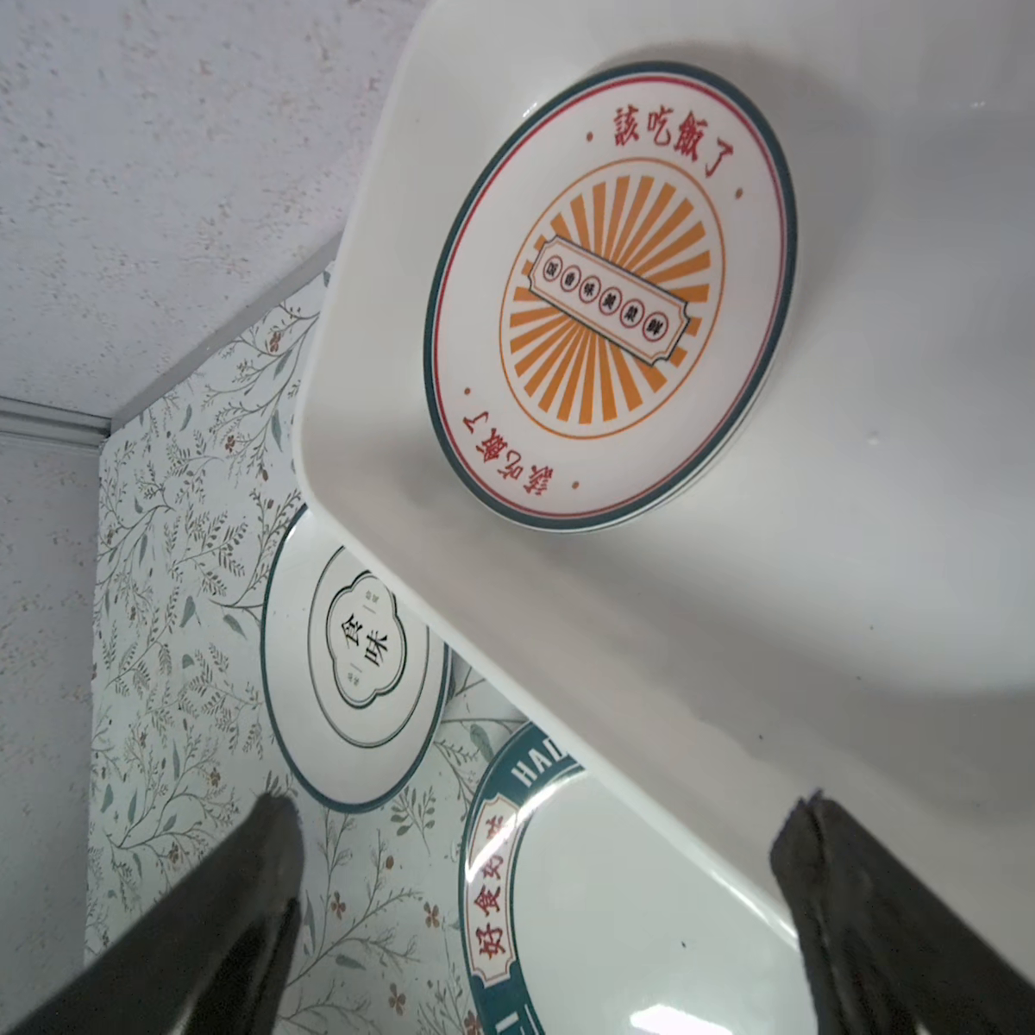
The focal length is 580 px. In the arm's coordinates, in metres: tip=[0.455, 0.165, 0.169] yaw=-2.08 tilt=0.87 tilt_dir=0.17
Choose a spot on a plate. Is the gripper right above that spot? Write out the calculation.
Plate: pixel (354, 662)
Where the gripper would land: (792, 718)
Offset right in the image ≈ -0.259 m
Offset up in the image ≈ 0.007 m
Image right, in the arm's axes = (cos(yaw), sin(yaw)) = (cos(-2.08), sin(-2.08)) = (-0.487, -0.873)
Image up, in the arm's axes = (-sin(yaw), cos(yaw)) = (0.873, -0.487)
Move = offset right * image right + offset up * image up = -0.259 * (-0.487, -0.873) + 0.007 * (0.873, -0.487) = (0.132, 0.223) m
Goal = tip + move = (0.455, 0.165) + (0.132, 0.223) = (0.587, 0.388) m
Length of the move = sqrt(0.132^2 + 0.223^2) = 0.259 m
Lined up (within 0.02 m)? 0.259 >= 0.02, so no
